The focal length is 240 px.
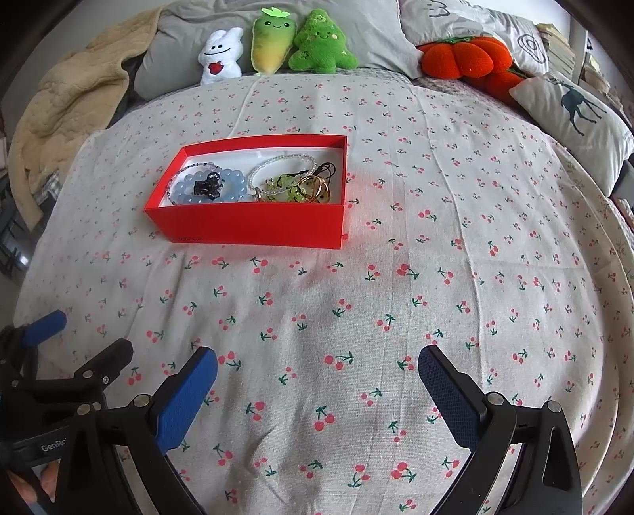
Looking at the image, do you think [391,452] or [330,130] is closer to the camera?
[391,452]

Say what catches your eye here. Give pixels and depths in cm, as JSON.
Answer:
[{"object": "jewelry", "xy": [253, 180], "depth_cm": 20.6}, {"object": "red box", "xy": [253, 227], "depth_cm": 19.1}]

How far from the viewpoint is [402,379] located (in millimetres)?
149

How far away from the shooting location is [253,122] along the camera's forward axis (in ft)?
1.022

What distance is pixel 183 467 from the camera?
0.113 m

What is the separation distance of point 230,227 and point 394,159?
0.701ft

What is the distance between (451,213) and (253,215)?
0.194 m

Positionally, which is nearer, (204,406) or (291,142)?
(204,406)

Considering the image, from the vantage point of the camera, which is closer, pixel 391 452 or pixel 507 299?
pixel 391 452

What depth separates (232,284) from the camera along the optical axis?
0.629 ft

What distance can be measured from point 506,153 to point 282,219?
385 mm

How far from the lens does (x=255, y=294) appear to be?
0.187 meters

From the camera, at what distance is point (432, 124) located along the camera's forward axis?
0.295 metres

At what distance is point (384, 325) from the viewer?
16.9cm

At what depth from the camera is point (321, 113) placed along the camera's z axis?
29.7 centimetres

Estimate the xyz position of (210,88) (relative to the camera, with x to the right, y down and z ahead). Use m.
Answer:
(-0.216, -0.382, 0.342)

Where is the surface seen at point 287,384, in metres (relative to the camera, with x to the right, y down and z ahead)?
(-0.021, 0.071, 0.153)

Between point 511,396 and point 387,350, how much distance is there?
0.387ft
